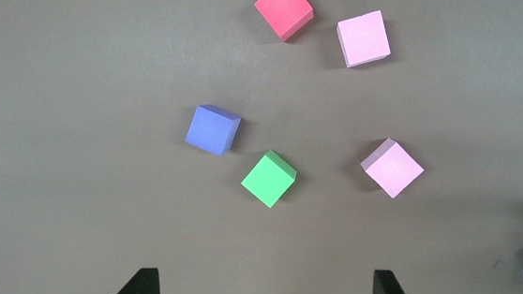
1. Pulling a blind down over this picture from the top, which disappears first: the blue block located at x=214, y=126 or the pink block located at x=284, y=8?
the pink block
2. If a marble started at the pink cube located at x=391, y=166 and rolled straight toward the left edge of the photo, would it cross the photo's centre line?
yes
3. Placing cropped thumbnails of the pink cube located at x=391, y=166 and the blue block located at x=214, y=126 side by side in their original left-to-right order, which would be at the left end, the pink cube located at x=391, y=166 or the blue block located at x=214, y=126?
the blue block
